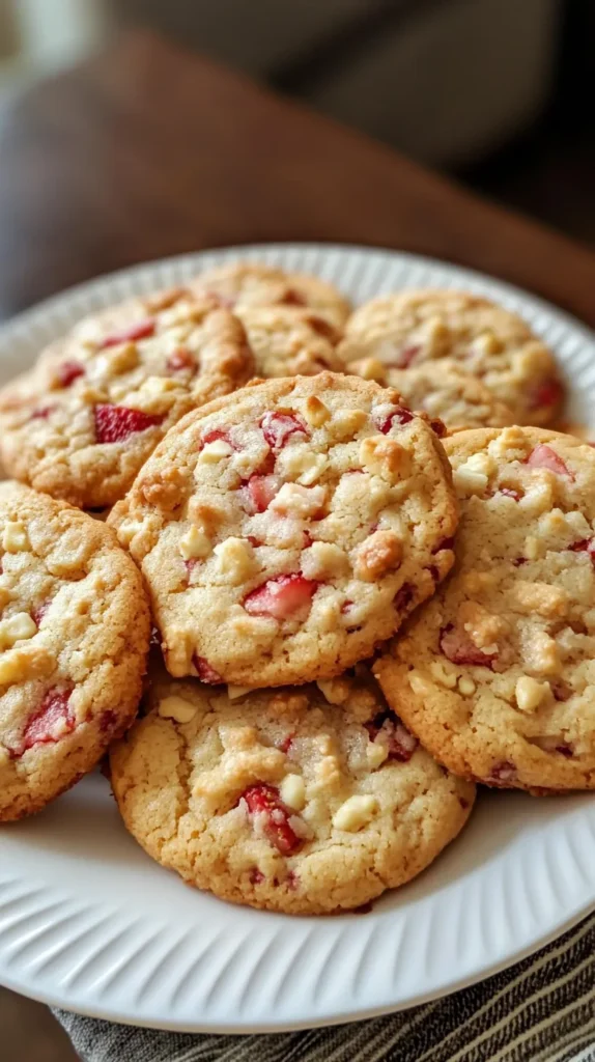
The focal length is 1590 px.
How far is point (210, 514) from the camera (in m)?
0.34
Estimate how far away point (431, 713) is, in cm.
32.4
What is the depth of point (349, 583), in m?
0.33
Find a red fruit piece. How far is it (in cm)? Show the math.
Position in the image: (280, 597)
Edge pixels: (244, 608), (317, 585)
Size in the image = √((317 − 244)² + (608 − 585)²) = 77 px
Real size ≈ 1.6 cm
Distance from the camera = focal length × real size / size in the image = 1590 × 1.6 / 77 = 33.0 cm
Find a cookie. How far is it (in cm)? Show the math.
Position in the image: (285, 795)
Edge pixels: (110, 766), (463, 821)
Size in the image = √((463 − 110)² + (821 − 766)²) = 357 px
Real size ≈ 7.3 cm
Distance from the camera = focal length × real size / size in the image = 1590 × 7.3 / 357 = 32.5 cm
